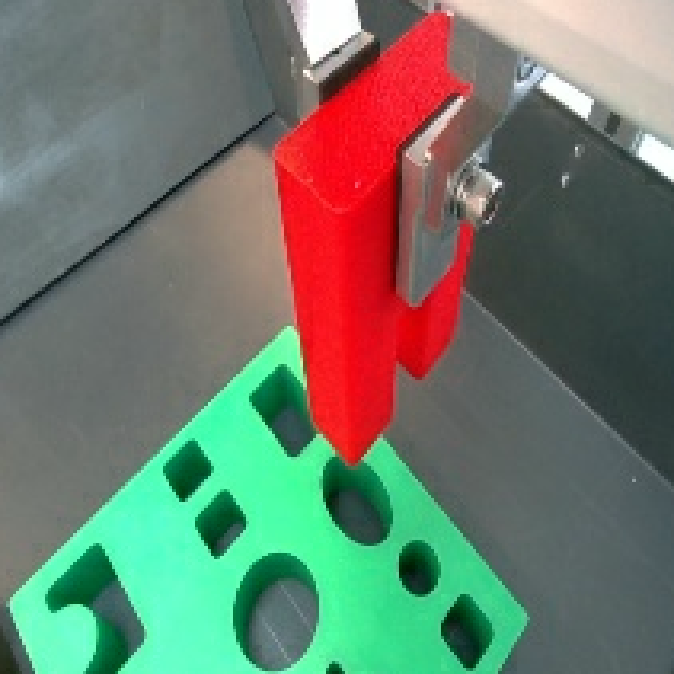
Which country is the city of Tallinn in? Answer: Tallinn is in Estonia.
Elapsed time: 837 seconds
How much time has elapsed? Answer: The elapsed time is 837 seconds.
When you look at this picture and think about how far things are from the camera, which would you say is nearer, the point at 218,218 or the point at 614,566? Reply in plain English. Answer: Looks like the point at 614,566.
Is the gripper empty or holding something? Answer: Holding something
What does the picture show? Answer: A metal gripper holds a red foam-like piece above a green board with variously shaped holes, on a dark grey surface.
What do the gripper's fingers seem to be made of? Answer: Metal
Tell me the distance between the camera and the point at 608,388. In inches, please. Reply in plain English. Answer: That's 15.3 inches.
